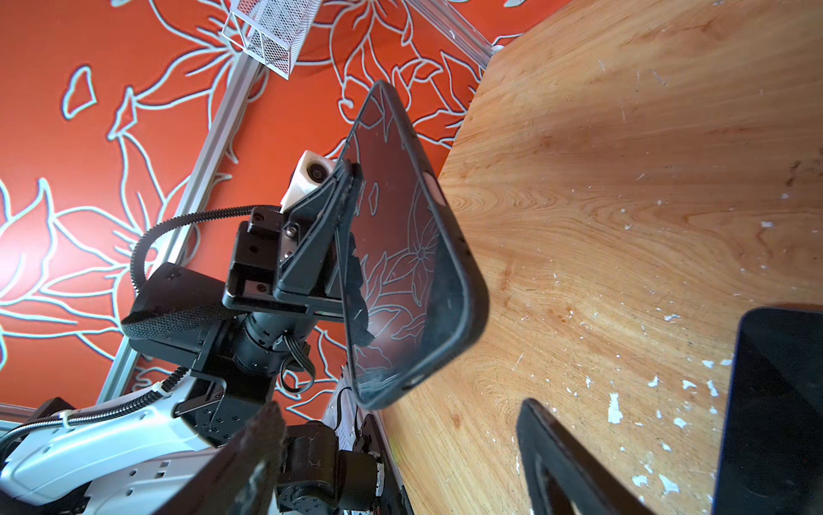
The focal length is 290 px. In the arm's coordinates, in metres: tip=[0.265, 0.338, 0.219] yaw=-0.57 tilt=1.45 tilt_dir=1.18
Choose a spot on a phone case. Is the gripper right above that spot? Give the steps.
Phone case: pixel (467, 285)
Spot straight below the gripper: (699, 498)
Error right in the picture ≈ 0.046 m, after correcting for the viewing angle (in raw pixels, the point is left of the landing spot)
Error up in the picture ≈ 0.014 m
Picture right, in the arm's axes = (cos(yaw), sin(yaw)) = (cos(-0.57), sin(-0.57)) = (0.842, -0.540)
Picture up, in the arm's axes = (-sin(yaw), cos(yaw)) = (0.540, 0.842)
Move = error right × picture right + error up × picture up = 0.046 × (0.842, -0.540) + 0.014 × (0.540, 0.842) = (0.046, -0.013) m
Target = tip + move = (0.265, 0.338) + (0.046, -0.013) = (0.311, 0.325) m
Distance to move = √(0.046² + (-0.013)²) = 0.048 m
Lined up (within 0.02 m)? 0.048 ≥ 0.02, so no
